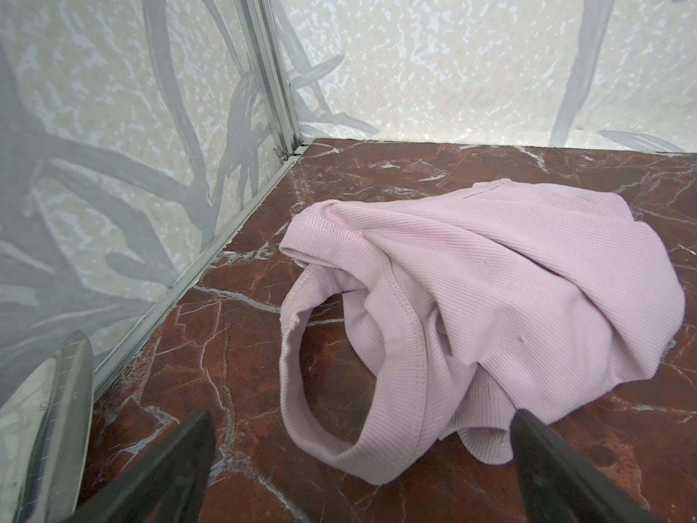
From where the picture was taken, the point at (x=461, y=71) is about 35.9 cm away.
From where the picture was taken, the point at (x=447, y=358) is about 14.4 cm away.
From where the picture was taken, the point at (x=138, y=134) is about 29.3 cm away.
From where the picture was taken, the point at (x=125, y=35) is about 27.2 cm away.
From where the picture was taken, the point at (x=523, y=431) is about 8.5 cm away.
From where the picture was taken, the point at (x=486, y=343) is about 13.6 cm away.
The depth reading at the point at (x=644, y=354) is 13.7 cm.
